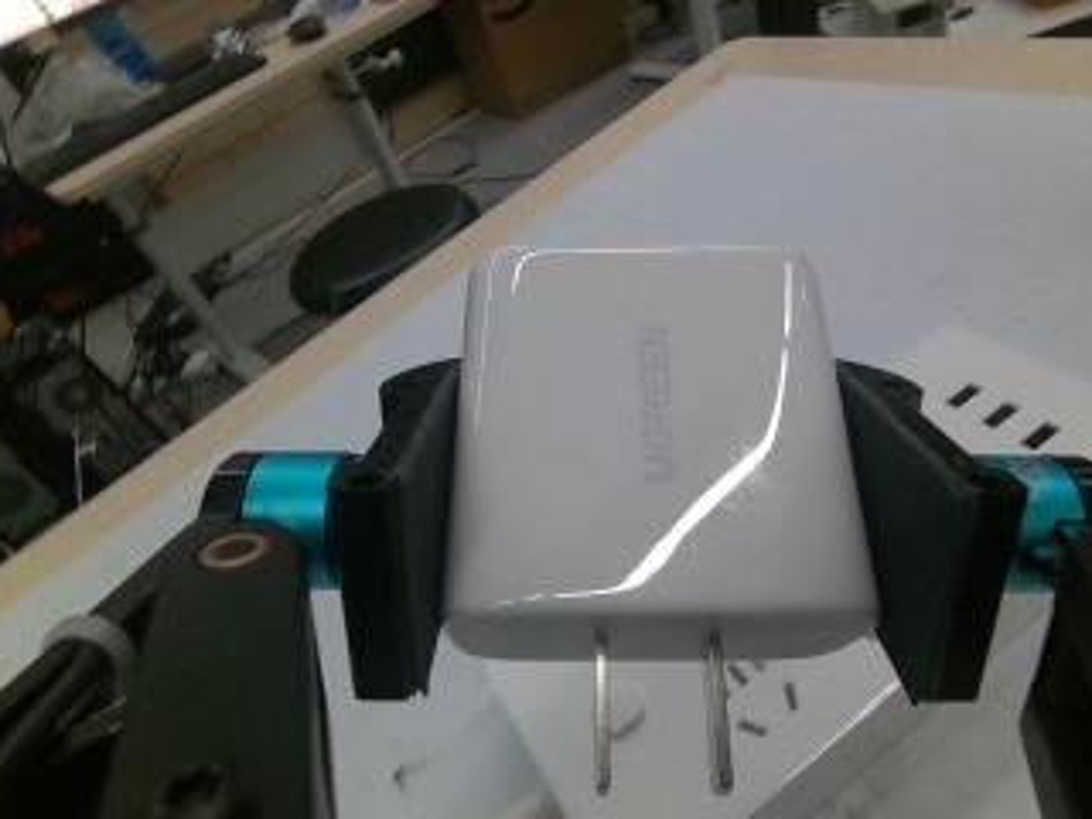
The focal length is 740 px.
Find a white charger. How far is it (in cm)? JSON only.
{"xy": [653, 540], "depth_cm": 8.3}
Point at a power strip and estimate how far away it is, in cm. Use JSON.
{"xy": [820, 711], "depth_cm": 19.6}
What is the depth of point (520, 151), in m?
2.289
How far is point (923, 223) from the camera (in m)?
0.378
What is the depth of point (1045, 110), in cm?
41.7
